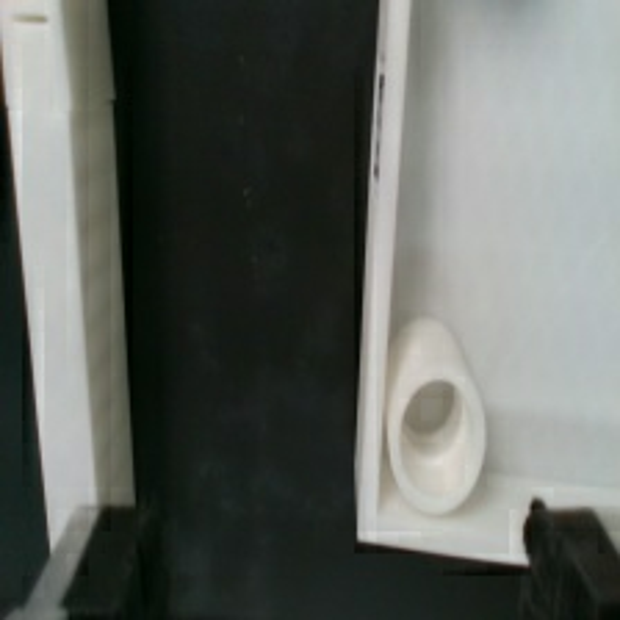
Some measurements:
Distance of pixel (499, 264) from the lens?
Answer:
About 16.7cm.
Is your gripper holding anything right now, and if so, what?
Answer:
Nothing visible between the fingers
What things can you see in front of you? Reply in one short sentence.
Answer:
I can see a white tray with a hollow white oval piece in its corner, a long white bar, a black surface, and dark gripper fingers at the bottom edge.
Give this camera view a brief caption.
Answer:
Hollow white part in a white tray's corner
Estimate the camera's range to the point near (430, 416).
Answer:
About 17.5cm.
